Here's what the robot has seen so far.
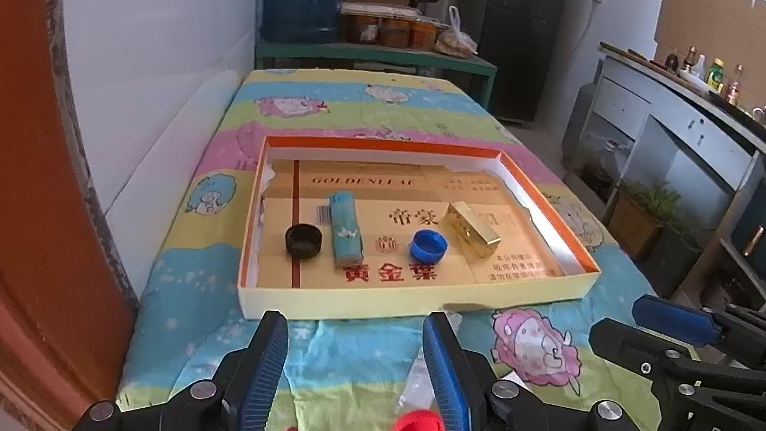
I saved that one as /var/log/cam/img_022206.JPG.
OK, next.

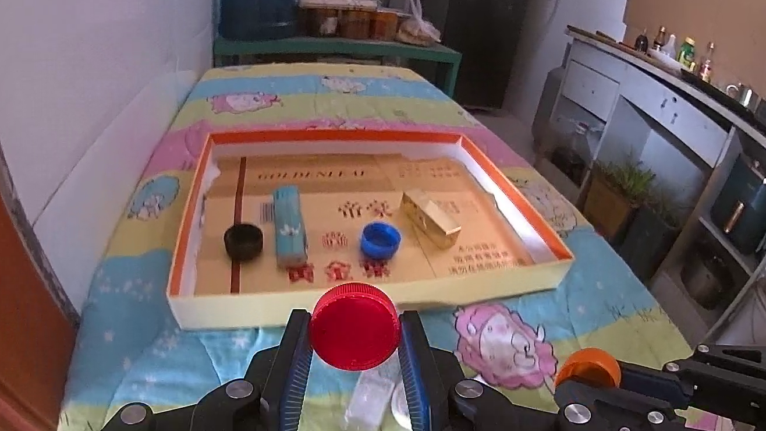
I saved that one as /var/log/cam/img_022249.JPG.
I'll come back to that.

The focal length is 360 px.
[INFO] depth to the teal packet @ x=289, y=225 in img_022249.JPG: 275 millimetres
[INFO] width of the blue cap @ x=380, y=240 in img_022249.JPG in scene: 31 millimetres
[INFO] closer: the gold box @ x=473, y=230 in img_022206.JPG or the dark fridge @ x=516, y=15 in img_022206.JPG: the gold box
